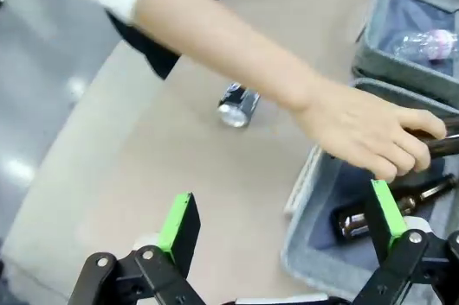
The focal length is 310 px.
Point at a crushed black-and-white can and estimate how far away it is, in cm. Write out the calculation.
Location: (238, 102)
Opposite edges: (222, 98), (252, 113)
Apparent span = sqrt((252 - 222)^2 + (113 - 98)^2) = 34 px
Physical span: about 5.5 cm
Distance = focal length * physical span / apparent span = 310 * 5.5 / 34 = 50.1 cm
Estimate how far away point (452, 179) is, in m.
0.369
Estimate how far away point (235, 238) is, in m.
0.425
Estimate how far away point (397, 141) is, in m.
0.289
